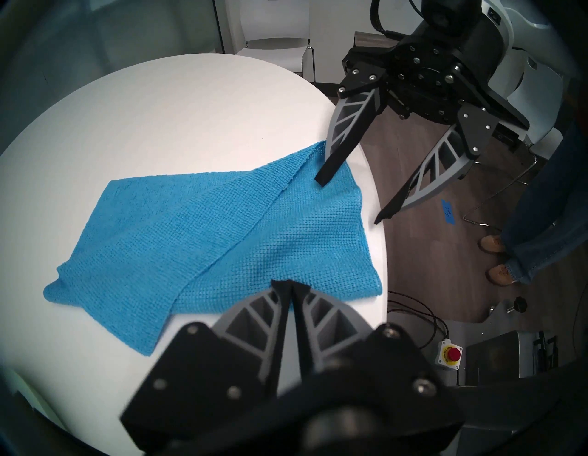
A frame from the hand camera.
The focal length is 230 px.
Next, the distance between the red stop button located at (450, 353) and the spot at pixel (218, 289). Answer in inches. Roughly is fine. Approximately 30 inches.
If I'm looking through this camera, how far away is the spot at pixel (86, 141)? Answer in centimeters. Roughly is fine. Approximately 26 centimeters.
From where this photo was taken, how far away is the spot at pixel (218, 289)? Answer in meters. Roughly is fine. Approximately 0.13 meters.
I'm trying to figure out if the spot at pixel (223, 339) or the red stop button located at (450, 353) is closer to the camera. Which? The spot at pixel (223, 339).
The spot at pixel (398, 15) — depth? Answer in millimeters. Approximately 1314 millimeters.
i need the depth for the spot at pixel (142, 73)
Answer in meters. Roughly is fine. Approximately 0.41 meters.
